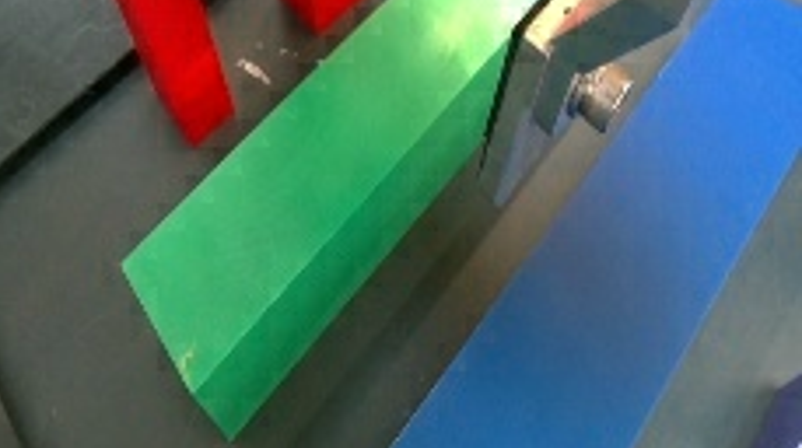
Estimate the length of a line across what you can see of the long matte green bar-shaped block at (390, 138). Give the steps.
Real size ≈ 5.2 cm
Edges: (314, 75), (443, 183)
Apparent size = √((443 - 314)² + (183 - 75)²) = 168 px
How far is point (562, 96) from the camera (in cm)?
11.4
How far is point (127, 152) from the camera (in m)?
0.213
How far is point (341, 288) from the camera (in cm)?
16.9
